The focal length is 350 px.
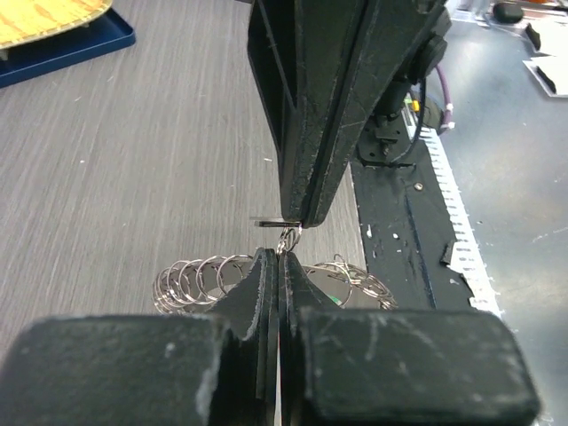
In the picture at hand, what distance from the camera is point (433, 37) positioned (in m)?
0.336

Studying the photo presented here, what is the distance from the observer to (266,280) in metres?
0.105

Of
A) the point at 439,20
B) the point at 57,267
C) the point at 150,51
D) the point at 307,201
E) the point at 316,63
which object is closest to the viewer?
the point at 316,63

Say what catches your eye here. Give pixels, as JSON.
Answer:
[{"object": "thin flat key", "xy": [266, 222]}, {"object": "small silvery ring", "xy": [288, 238]}]

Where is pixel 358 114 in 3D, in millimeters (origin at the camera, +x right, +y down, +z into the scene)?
(22, -30, 105)

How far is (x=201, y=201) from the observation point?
0.351 m

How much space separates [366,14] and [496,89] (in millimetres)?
546

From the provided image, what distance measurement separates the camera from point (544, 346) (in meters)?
0.320

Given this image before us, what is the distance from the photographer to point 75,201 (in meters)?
0.331

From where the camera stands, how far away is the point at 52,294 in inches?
11.18

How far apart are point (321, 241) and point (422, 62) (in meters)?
0.205

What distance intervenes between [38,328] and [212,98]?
0.430m

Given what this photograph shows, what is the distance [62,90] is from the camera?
40.2cm

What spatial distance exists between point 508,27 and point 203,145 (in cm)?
61.8

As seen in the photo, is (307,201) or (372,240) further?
(372,240)

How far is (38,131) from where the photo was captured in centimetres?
36.6

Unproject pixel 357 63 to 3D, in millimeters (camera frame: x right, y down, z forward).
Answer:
(20, -42, 97)

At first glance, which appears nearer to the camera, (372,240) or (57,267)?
(57,267)
